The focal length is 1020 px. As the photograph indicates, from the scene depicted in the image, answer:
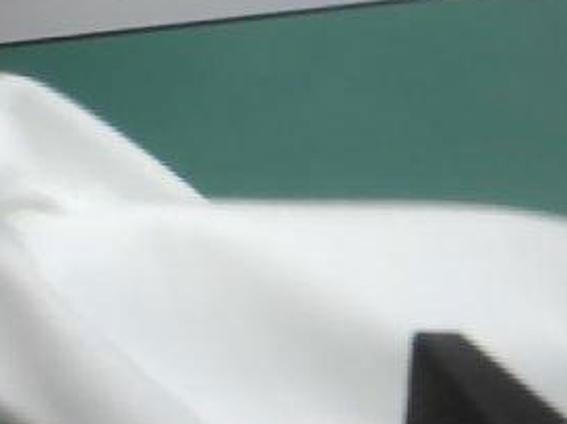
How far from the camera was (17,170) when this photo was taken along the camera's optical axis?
0.28m

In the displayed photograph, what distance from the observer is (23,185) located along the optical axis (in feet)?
0.92

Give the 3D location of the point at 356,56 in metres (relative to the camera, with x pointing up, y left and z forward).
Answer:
(0.049, -0.023, 0.325)

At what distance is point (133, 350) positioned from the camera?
26.2 centimetres

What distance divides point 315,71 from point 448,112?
0.138 ft

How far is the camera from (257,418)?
26.1cm

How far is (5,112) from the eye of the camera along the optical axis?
29.1cm

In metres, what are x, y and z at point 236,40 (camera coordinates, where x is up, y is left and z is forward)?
(0.055, 0.015, 0.323)

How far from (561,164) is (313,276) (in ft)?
0.29

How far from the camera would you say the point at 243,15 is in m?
0.33

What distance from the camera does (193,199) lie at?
0.949ft

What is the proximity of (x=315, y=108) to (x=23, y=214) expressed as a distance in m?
0.10

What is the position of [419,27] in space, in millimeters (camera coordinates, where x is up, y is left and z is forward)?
(60, -44, 334)

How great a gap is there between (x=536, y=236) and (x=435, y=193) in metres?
0.03

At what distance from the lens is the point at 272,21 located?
12.93 inches

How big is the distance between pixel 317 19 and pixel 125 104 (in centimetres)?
7.1

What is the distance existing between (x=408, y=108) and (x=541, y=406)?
0.22 metres

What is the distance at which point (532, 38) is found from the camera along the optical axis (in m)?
0.34
